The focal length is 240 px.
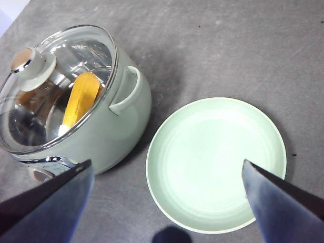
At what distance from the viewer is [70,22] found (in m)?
0.754

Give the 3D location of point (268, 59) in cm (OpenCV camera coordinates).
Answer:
(18.3, -10.7, 40.3)

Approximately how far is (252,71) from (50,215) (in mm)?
390

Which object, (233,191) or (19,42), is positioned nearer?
(233,191)

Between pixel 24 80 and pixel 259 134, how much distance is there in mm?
347

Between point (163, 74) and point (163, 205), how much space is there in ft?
0.863

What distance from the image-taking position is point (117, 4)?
2.277 ft

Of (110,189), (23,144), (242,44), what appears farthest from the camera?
(242,44)

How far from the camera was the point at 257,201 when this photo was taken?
0.371 ft

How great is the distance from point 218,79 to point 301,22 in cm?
17.4

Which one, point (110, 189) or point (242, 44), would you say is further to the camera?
point (242, 44)

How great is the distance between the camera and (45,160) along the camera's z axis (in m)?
0.331

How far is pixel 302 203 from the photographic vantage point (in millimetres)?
84

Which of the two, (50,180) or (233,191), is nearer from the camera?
(50,180)

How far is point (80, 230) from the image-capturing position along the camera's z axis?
0.401 m

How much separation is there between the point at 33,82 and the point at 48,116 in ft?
0.393

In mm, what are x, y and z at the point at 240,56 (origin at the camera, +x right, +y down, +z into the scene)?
(143, -119, 429)

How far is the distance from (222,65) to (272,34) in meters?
0.104

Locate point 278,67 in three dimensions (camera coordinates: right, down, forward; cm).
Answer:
(19.2, -8.9, 38.8)

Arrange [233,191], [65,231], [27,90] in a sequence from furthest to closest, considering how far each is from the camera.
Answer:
1. [27,90]
2. [233,191]
3. [65,231]

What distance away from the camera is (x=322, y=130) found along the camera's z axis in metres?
0.319

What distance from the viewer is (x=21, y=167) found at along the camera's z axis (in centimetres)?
52.8

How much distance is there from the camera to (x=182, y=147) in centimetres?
38.7
